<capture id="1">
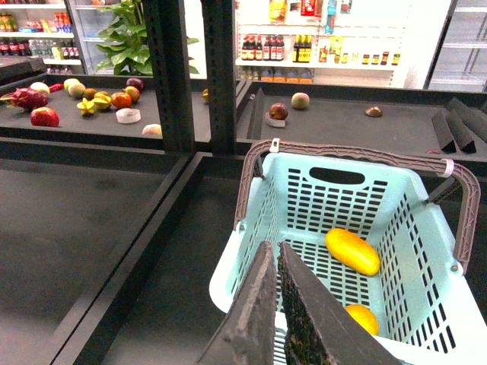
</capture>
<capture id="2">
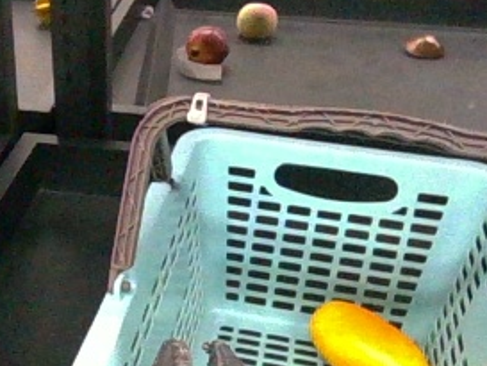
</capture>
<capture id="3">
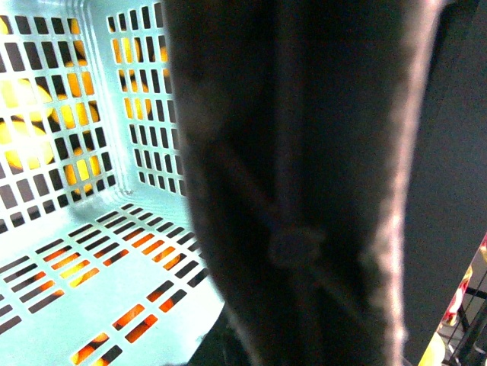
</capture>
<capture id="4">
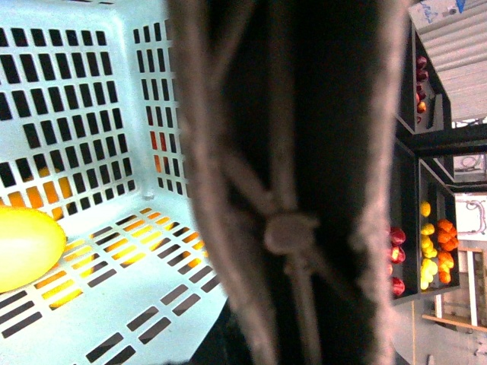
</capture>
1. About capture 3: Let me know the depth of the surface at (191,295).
about 227mm
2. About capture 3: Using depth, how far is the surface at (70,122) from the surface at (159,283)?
about 182mm
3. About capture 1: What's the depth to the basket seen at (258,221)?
about 508mm
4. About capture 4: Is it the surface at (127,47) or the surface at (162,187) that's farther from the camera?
the surface at (162,187)
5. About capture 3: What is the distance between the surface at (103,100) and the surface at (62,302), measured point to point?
about 197mm
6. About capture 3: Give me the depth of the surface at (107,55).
about 292mm
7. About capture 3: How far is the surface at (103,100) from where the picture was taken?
about 312mm
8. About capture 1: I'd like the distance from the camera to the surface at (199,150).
about 978mm
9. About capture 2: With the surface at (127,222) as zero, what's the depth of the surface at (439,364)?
about 187mm
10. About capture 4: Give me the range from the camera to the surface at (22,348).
about 211mm
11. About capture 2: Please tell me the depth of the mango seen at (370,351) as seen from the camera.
about 641mm
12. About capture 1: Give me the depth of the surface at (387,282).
about 531mm
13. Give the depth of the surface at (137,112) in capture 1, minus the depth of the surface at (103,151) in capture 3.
1002mm
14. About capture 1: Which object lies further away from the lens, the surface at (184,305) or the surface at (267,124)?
the surface at (267,124)
